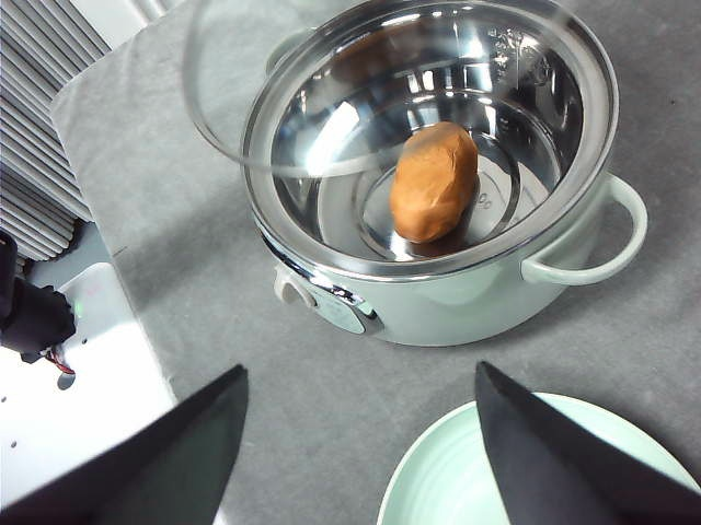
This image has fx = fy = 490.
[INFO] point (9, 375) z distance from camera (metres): 0.492
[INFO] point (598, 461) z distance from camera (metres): 0.080
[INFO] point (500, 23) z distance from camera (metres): 0.335
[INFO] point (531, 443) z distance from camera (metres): 0.091
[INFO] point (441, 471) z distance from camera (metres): 0.338
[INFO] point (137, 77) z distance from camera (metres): 0.654
